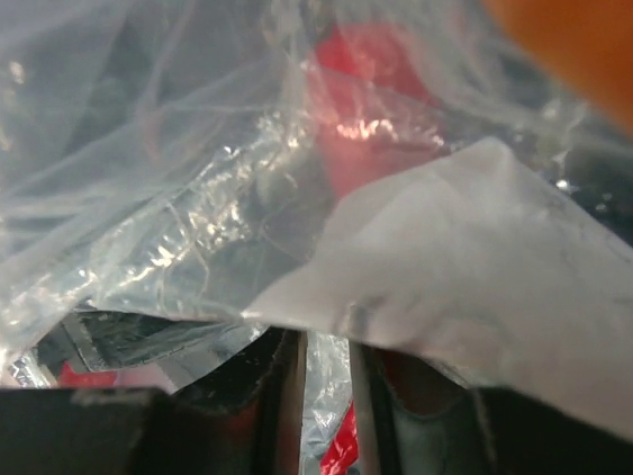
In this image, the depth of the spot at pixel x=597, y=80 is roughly 9.1cm.
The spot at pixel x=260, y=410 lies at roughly 7.6cm from the camera.
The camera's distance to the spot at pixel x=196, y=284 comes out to 13.8cm.
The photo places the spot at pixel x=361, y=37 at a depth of 13.2cm.
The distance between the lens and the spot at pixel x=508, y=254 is 11.3cm.
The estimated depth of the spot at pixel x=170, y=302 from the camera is 13.6cm.
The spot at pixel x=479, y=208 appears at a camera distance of 11.6cm.
